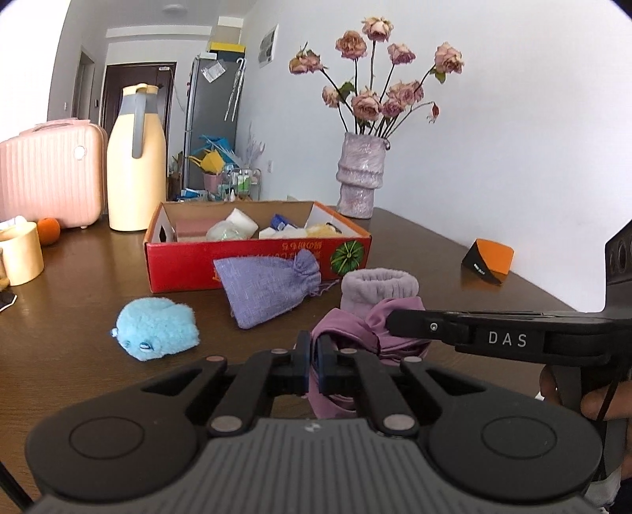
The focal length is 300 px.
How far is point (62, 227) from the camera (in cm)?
48.2
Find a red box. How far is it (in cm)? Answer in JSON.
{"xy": [191, 267], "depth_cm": 35.8}
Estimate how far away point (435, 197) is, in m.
0.831
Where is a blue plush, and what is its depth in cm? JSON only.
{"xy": [156, 328], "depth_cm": 24.1}
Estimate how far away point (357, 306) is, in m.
0.347
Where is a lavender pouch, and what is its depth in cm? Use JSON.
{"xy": [269, 289], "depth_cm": 33.7}
